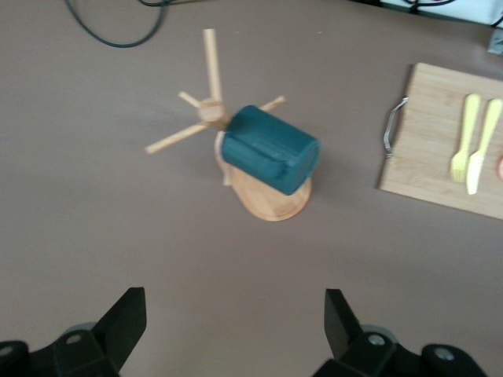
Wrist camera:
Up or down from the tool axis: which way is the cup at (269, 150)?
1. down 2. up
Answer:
2
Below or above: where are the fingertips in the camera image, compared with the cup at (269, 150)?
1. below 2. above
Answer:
1
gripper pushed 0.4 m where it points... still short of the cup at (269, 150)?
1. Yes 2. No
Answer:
2
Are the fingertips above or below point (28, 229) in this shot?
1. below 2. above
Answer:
1
